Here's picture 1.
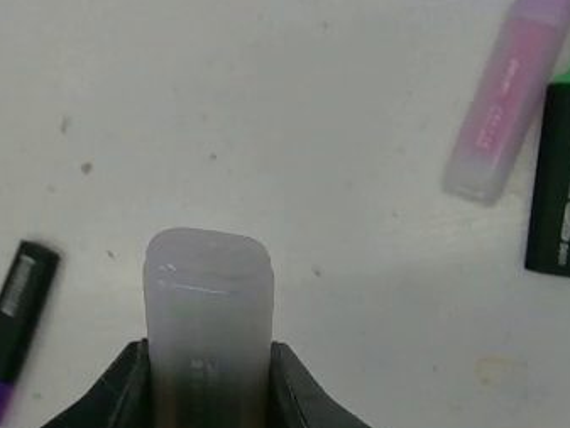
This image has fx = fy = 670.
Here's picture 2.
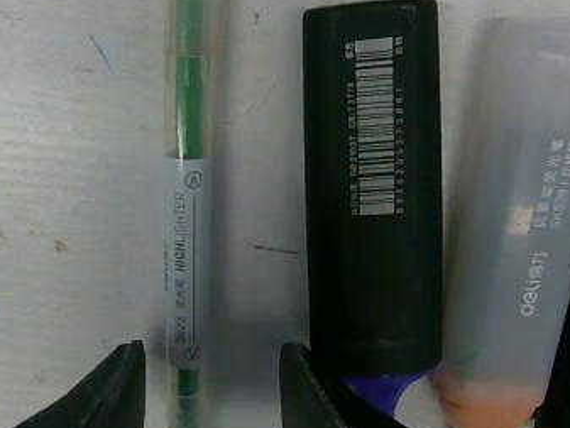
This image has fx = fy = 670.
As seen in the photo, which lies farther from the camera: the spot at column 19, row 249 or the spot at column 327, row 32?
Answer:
spot at column 19, row 249
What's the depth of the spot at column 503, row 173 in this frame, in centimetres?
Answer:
13.1
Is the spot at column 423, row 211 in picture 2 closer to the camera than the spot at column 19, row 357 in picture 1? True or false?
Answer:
True
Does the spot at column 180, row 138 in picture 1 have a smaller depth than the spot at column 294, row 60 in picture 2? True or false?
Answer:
False
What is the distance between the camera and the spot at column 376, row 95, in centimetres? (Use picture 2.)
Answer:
12.2
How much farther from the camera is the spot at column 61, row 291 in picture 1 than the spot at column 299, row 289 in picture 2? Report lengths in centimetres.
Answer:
19.0
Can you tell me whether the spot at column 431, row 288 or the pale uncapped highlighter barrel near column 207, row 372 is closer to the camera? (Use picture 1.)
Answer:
pale uncapped highlighter barrel near column 207, row 372
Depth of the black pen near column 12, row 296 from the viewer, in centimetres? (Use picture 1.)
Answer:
33.2
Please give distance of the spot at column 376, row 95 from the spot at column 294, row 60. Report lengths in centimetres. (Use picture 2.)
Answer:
1.9
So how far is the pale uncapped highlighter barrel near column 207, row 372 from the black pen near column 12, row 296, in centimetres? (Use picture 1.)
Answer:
24.2
